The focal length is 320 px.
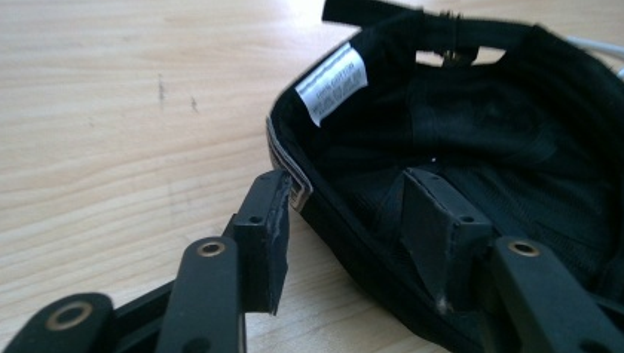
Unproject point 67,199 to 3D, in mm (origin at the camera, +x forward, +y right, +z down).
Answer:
(169, -129, 12)

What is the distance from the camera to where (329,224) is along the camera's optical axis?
10.6 cm

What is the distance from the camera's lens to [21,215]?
0.161 meters

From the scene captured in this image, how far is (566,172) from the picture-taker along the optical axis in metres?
0.189

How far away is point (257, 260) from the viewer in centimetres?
7.4

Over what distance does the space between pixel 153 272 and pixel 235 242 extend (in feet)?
0.340

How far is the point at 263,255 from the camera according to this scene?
7.3 centimetres

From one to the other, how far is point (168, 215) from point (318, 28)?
223mm

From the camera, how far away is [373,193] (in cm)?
17.2

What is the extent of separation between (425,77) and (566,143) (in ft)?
0.306

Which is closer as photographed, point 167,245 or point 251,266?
point 251,266

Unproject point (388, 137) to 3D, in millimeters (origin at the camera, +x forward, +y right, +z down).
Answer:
(188, 45, -23)

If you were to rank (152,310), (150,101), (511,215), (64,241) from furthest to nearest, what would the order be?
(150,101) → (511,215) → (64,241) → (152,310)

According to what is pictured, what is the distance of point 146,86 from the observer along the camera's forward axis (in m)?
0.228

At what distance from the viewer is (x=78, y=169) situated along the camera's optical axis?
0.180m

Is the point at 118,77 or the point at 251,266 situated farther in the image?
the point at 118,77

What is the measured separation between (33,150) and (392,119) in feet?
0.689

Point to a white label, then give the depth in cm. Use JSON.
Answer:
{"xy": [332, 82], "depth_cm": 13.4}
